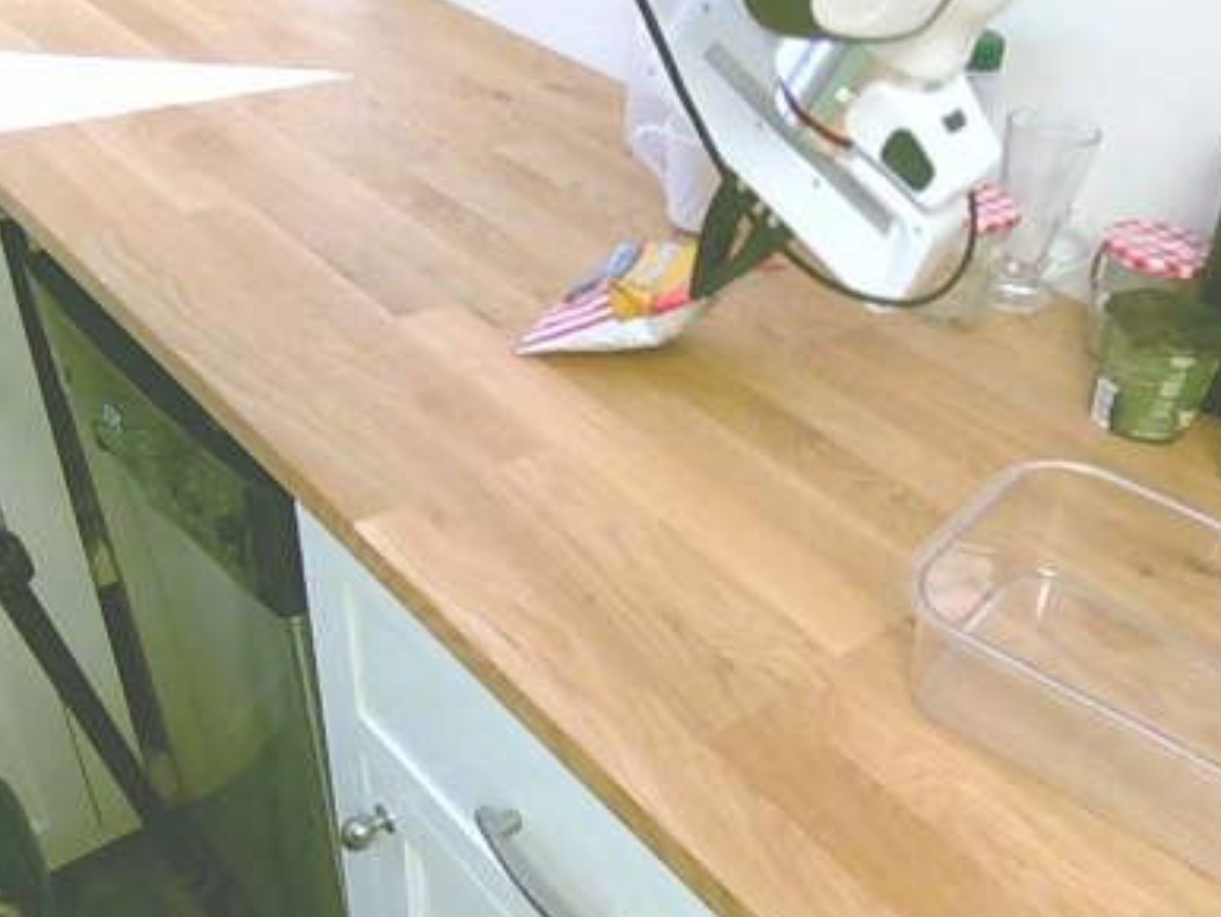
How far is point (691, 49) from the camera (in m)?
0.672
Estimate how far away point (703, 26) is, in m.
0.660
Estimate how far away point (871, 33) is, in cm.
53.0
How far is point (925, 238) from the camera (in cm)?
63.4
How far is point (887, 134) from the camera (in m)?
0.606
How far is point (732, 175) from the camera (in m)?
0.704
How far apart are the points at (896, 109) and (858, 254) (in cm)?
9.0
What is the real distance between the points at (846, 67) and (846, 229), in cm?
9.5
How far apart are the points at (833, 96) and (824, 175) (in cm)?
6.1
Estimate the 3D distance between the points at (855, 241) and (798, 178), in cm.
4.7
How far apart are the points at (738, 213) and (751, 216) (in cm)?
0.9
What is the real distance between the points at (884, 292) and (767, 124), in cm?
11.1
